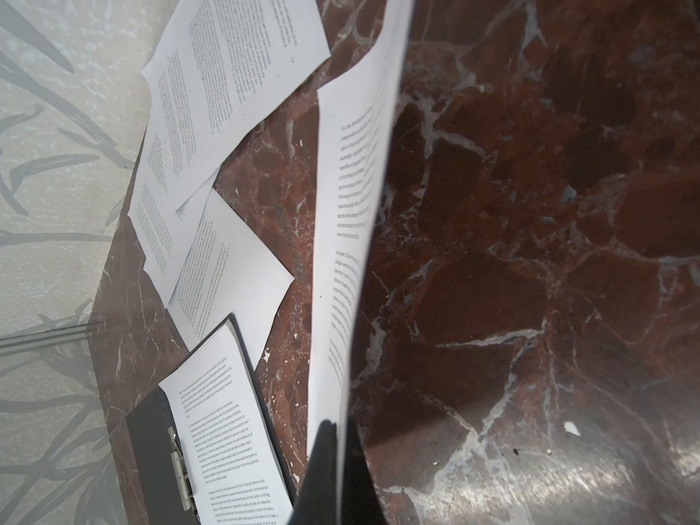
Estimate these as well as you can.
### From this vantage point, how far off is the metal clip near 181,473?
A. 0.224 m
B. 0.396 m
B

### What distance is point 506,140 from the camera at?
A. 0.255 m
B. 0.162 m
B

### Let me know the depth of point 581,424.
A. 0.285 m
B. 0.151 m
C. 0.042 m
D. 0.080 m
B

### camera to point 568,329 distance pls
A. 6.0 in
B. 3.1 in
A

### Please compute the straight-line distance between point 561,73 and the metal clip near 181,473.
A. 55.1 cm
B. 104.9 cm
A

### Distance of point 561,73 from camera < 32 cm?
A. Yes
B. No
A

